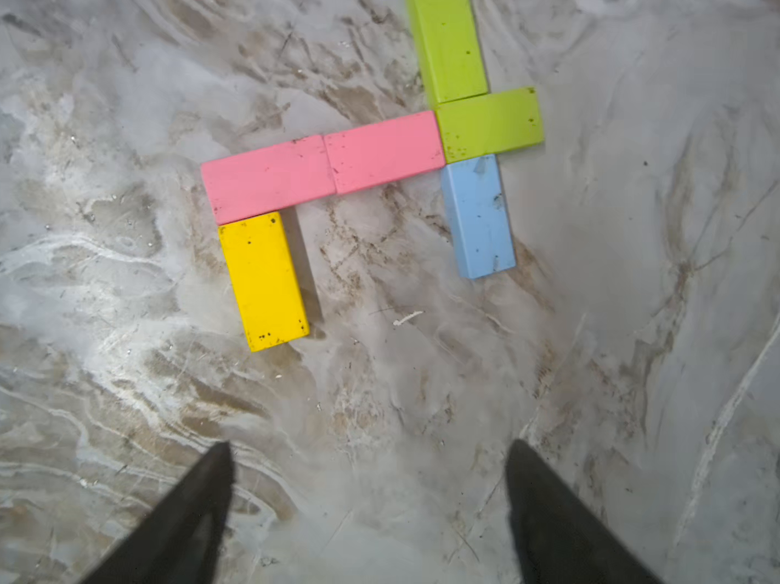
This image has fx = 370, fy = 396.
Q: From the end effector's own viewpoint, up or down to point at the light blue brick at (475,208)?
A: Up
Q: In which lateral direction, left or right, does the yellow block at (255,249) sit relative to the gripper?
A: Left
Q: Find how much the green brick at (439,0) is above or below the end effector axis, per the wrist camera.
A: Up: 112 mm
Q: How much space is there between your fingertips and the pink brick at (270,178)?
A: 131 mm
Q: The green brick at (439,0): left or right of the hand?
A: Right
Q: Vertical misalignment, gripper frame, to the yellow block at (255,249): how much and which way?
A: Up: 8 mm
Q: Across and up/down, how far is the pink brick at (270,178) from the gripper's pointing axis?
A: Left: 51 mm / up: 37 mm
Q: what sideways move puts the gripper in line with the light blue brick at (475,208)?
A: Right: 55 mm
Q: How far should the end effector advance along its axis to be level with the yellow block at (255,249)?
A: 100 mm
